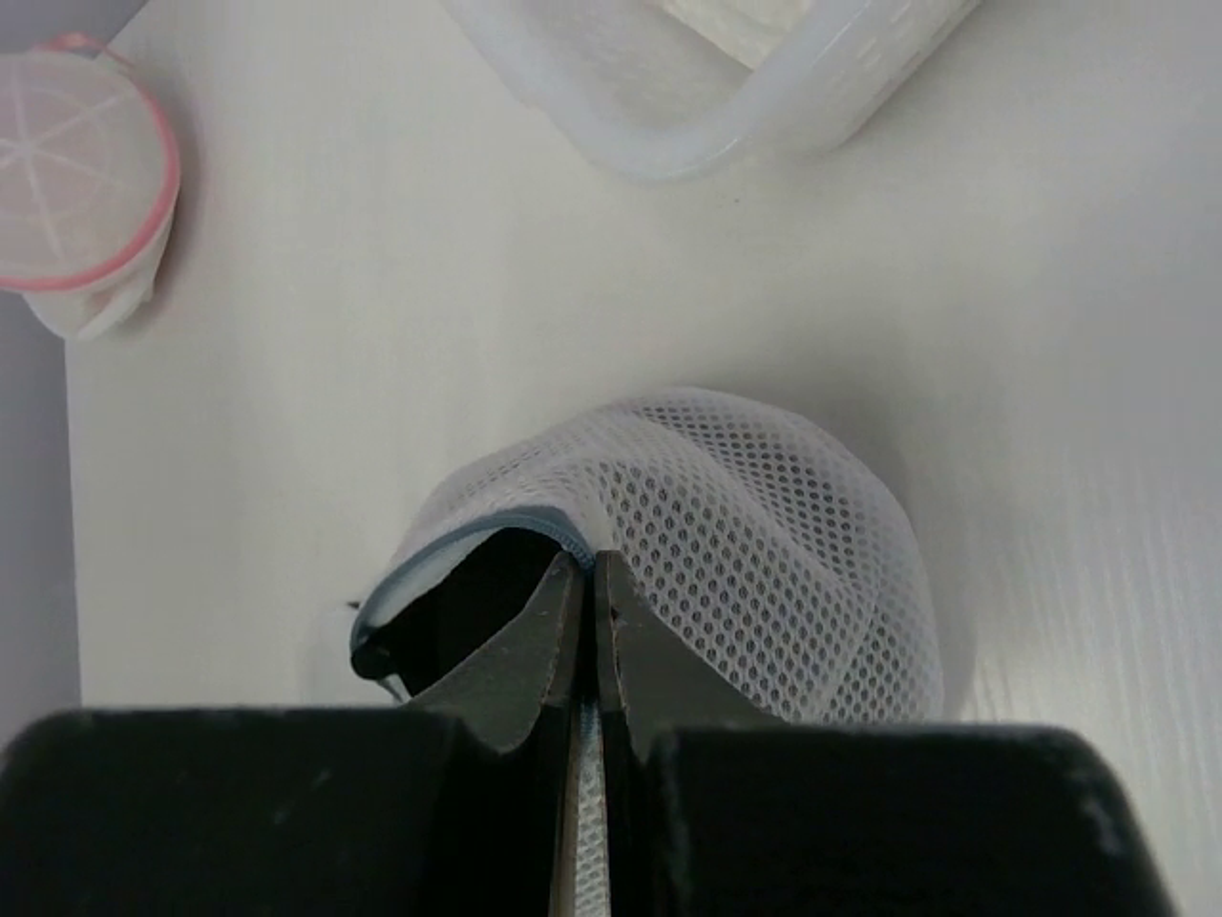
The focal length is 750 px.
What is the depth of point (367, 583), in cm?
39.6
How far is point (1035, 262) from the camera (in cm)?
21.9
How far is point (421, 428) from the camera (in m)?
0.37
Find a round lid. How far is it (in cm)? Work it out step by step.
Location: (86, 142)
Edges: (89, 60), (89, 281)
Size in the image = 281 − 60 = 221 px
True size ≈ 14.8 cm
Depth = focal length × true size / size in the image = 750 × 14.8 / 221 = 50.2 cm
